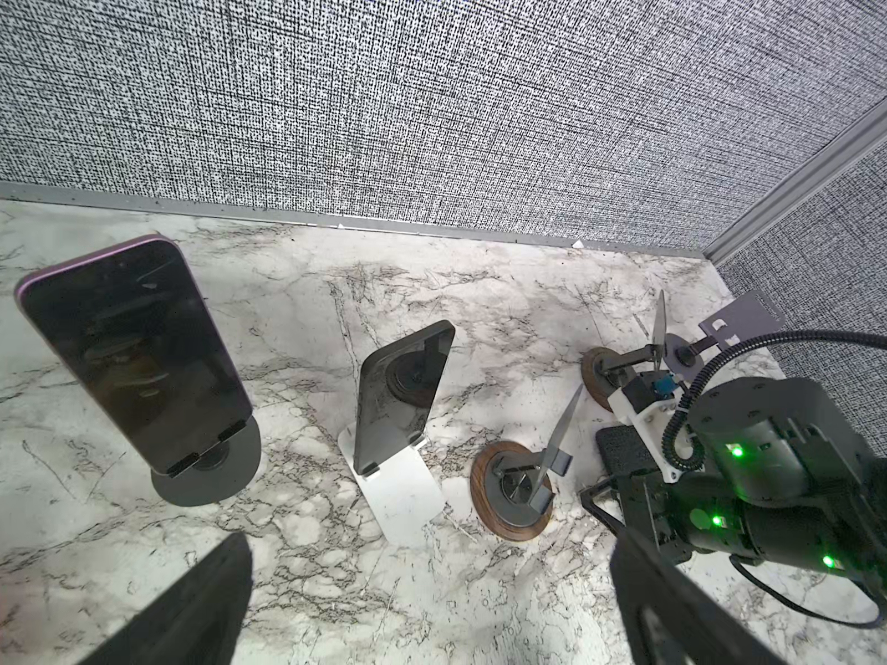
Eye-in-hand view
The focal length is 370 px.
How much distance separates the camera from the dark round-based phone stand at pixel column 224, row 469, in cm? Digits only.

32.0

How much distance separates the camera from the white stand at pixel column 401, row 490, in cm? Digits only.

35.2

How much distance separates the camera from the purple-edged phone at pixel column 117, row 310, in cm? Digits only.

19.7

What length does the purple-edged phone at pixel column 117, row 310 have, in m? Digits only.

0.145

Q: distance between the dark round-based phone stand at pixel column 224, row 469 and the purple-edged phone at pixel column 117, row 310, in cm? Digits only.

17.2

